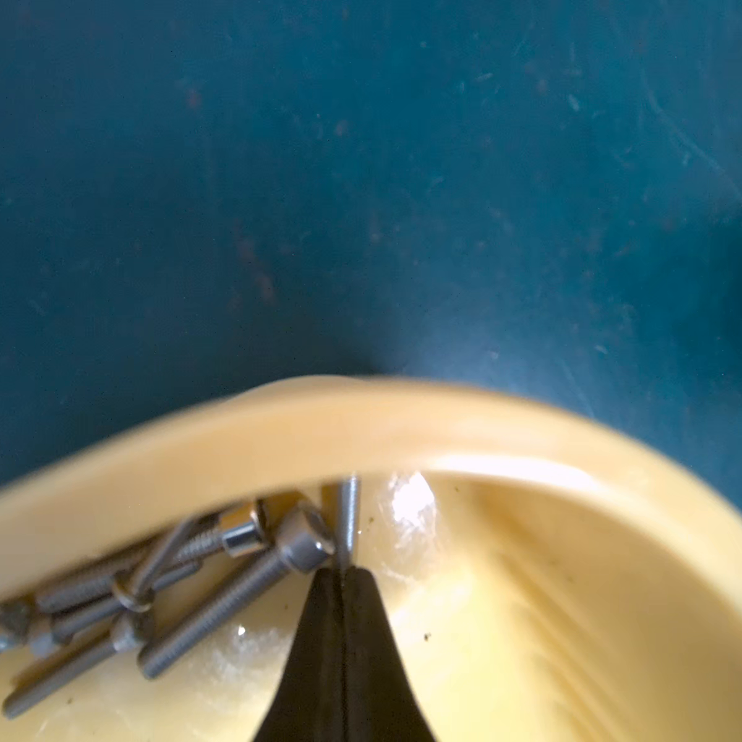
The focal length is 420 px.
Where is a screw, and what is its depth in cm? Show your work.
Location: (304, 547)
Endpoints: (156, 677), (323, 521)
Span in the image = √((323 − 156)² + (677 − 521)²) = 229 px
Actual span ≈ 5.1 cm
Depth = focal length × actual span ÷ span in the image = 420 × 5.1 ÷ 229 = 9.4 cm
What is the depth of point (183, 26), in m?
0.078
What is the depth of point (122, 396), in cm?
8.5
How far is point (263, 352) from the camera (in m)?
0.088
